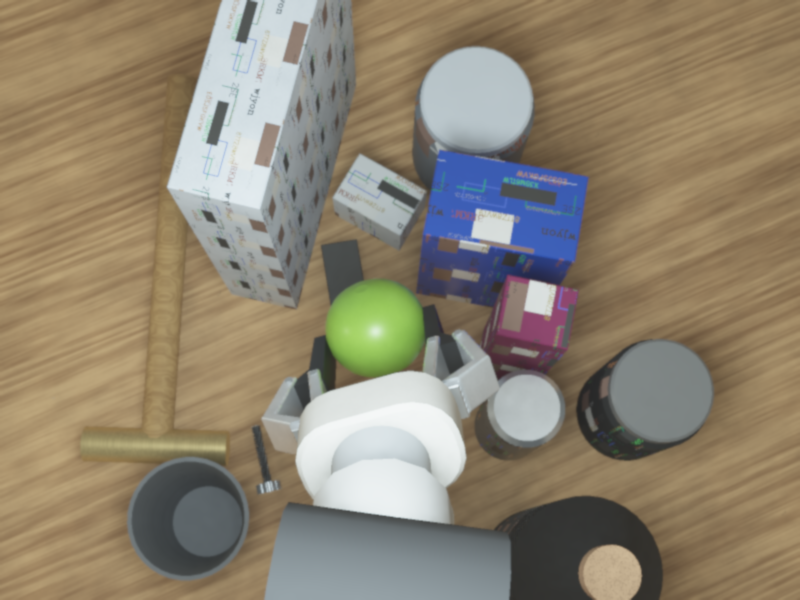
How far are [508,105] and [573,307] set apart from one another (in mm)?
183

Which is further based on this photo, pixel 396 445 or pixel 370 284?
pixel 370 284

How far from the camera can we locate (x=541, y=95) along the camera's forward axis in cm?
100.9

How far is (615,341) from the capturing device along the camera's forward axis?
96.8 cm

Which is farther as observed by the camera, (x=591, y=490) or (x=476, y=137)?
(x=591, y=490)

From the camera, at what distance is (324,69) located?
0.805 meters

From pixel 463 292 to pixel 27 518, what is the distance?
1.242 feet

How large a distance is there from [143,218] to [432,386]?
17.42 inches

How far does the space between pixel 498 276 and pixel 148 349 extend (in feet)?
0.925

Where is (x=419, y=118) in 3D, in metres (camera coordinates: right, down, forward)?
(0.014, -0.133, 0.889)

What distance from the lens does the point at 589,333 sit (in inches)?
38.15

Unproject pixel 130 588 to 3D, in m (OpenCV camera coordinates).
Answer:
(-0.206, 0.220, 0.925)

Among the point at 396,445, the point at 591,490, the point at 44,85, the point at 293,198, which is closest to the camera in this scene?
the point at 396,445

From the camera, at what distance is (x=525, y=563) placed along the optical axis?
693mm

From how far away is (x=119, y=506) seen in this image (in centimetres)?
93.7

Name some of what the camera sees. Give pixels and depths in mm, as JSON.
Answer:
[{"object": "box", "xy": [497, 227], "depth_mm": 793}]

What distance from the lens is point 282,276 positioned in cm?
85.2

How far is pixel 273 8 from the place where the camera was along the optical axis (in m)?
0.706
